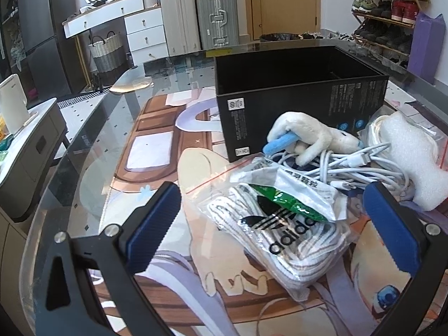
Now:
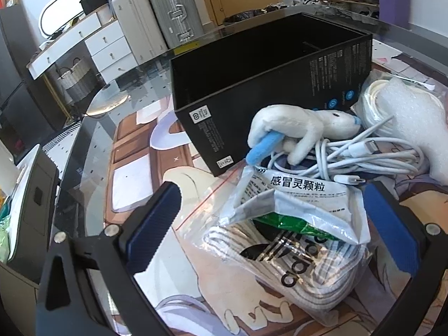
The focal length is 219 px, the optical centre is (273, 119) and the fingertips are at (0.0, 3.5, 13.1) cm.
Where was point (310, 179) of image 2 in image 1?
[311, 178]
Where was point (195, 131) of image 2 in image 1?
[227, 117]
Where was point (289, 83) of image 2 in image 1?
[311, 100]
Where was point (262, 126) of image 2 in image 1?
[284, 125]
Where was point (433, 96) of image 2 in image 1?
[430, 136]
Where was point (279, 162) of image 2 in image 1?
[288, 162]
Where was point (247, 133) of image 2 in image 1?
[268, 130]
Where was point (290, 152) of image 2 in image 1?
[299, 154]
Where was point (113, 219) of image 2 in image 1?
[124, 175]
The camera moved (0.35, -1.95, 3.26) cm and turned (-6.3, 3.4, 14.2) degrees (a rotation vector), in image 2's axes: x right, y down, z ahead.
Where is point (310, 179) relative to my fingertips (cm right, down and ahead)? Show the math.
Same point in image 1: (311, 178)
Lens distortion: small
With the camera's turn undone = (311, 178) rotated by (6.3, -3.4, -14.2) degrees = (307, 143)
Shift in y = 143 − 179 = -36 px
Pixels from centre = 143 − 119 = 24 px
Depth = (focal length × move down − pixels from centre × move ahead) / shift = (219 × (-1.95) − 24 × 3.26) / (-36) = (-427.05 − 78.24) / (-36) = -505.29 / (-36) = 14.0 cm
Right of the camera ≈ 2.5 cm
Down from the camera ≈ 4.0 cm
Offset = (right, down, depth) − fingertips = (2.5, 4.0, 14.0) − (0.0, 3.5, 13.1) = (2.5, 0.5, 0.9) cm
Between the fingers? maybe
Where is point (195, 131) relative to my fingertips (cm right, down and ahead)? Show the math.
Same point in image 1: (227, 117)
Lens distortion: small
With the camera's turn undone = (227, 117) rotated by (6.3, -3.4, -14.2) degrees = (211, 106)
Shift in y = 106 − 131 = -25 px
Pixels from centre = 106 − 119 = -13 px
Depth = (focal length × move down − pixels from centre × move ahead) / shift = (219 × (-1.95) − (-13) × 3.26) / (-25) = (-427.05 − (-42.38)) / (-25) = -384.67 / (-25) = 15.4 cm
Right of the camera ≈ -5.7 cm
Down from the camera ≈ 0.9 cm
Offset = (right, down, depth) − fingertips = (-5.7, 0.9, 15.4) − (0.0, 3.5, 13.1) = (-5.7, -2.6, 2.3) cm
Between the fingers? no
